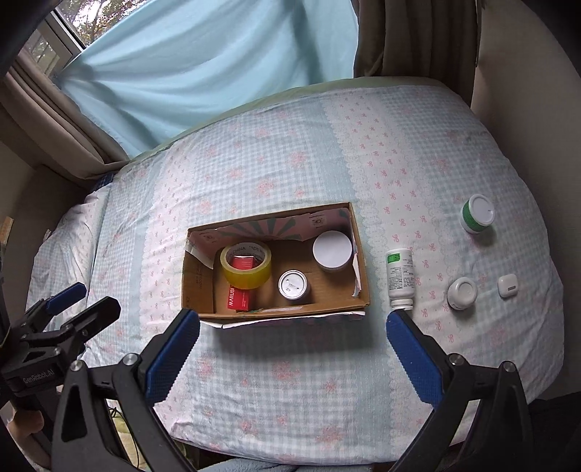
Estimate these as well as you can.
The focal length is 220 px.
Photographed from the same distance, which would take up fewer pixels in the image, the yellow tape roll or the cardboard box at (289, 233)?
the yellow tape roll
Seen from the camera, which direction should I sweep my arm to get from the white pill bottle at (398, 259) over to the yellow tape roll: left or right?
left
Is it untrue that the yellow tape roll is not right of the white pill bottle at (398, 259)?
no
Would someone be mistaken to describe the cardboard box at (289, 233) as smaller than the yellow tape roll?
yes
